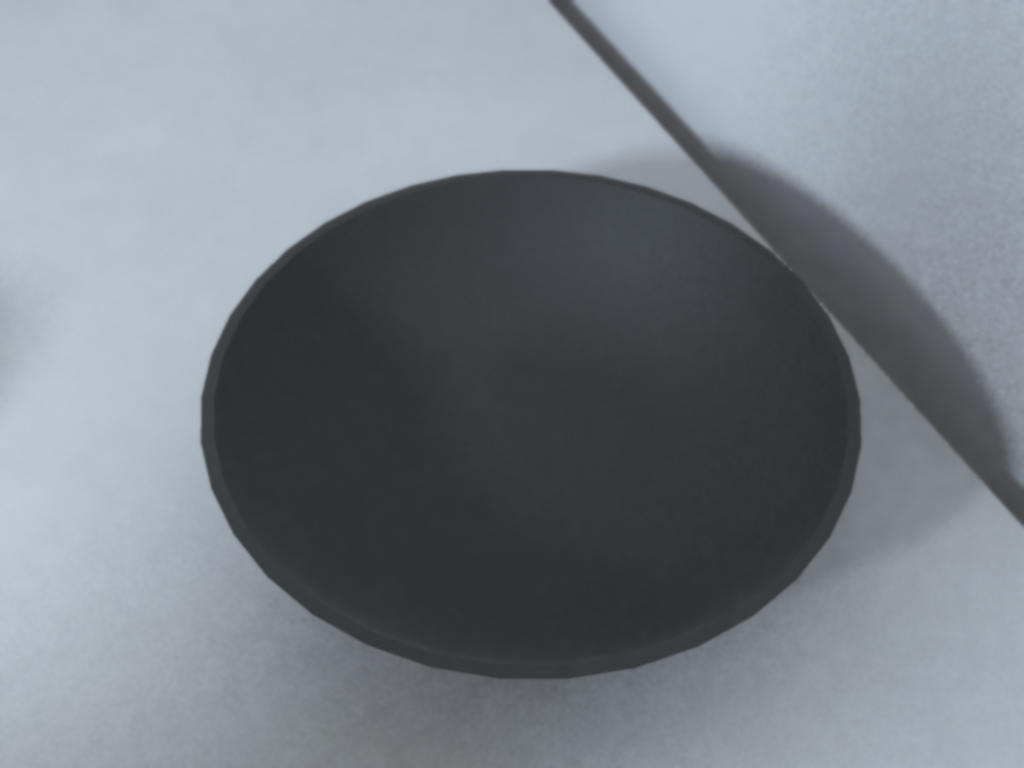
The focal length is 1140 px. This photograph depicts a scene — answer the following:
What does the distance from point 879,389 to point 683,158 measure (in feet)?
0.355

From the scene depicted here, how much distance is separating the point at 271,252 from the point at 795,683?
195 millimetres

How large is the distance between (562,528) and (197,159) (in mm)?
186

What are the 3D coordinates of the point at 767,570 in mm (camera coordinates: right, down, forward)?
(54, 39, 241)

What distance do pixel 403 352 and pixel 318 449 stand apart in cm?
4.0

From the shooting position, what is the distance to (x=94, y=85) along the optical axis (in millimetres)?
399

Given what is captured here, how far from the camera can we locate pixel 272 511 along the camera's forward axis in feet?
0.841

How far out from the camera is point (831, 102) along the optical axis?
31.9cm

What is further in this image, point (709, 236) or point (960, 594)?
point (709, 236)

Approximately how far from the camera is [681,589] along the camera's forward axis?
25.5 centimetres

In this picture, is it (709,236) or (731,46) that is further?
(731,46)

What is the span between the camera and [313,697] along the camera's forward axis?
252 mm

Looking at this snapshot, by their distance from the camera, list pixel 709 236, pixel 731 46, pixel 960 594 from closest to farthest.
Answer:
pixel 960 594 < pixel 709 236 < pixel 731 46

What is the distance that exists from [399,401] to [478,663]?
0.327ft

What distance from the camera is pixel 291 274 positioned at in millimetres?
290

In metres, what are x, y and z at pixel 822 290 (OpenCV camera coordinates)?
(0.096, -0.029, 0.353)

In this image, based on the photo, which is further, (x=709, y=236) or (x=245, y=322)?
(x=709, y=236)

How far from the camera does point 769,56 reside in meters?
0.339

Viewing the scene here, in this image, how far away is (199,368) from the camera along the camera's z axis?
1.031 ft

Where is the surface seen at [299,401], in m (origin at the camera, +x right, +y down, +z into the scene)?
(-0.053, 0.004, 0.286)

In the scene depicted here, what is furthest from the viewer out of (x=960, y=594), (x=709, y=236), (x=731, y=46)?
(x=731, y=46)

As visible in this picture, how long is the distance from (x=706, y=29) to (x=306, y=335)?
16.9 centimetres

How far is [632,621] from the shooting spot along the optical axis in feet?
0.817
